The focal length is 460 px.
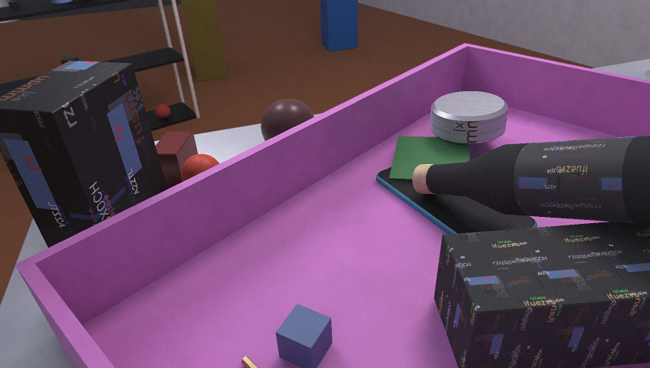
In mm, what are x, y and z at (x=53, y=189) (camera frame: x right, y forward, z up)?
(-206, 348, -4)

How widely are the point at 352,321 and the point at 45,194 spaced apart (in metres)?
0.255

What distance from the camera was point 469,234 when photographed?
0.326 metres

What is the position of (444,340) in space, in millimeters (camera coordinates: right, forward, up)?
(87, 333, -114)

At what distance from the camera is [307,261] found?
40.7cm

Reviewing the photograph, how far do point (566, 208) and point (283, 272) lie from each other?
22.8 centimetres

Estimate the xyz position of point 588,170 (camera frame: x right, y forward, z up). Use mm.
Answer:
(181, 316, 9)

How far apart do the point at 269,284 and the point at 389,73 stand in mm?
2502

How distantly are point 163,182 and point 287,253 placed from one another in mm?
141

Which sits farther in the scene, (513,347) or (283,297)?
(283,297)

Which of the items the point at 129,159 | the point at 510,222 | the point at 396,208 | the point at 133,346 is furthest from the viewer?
the point at 396,208

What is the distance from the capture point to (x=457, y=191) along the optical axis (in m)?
0.421

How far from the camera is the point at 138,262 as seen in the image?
375 mm

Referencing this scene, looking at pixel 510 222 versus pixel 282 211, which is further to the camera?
pixel 282 211

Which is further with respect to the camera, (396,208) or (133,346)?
(396,208)

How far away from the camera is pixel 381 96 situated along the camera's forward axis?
54.2cm

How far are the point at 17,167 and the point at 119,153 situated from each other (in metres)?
0.071

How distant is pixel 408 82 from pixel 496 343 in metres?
0.366

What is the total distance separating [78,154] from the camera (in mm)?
333

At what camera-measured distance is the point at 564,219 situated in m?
0.440

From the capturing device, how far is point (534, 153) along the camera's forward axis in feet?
1.157

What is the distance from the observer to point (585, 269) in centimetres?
29.4

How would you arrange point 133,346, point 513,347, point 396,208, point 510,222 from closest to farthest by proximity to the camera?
point 513,347
point 133,346
point 510,222
point 396,208
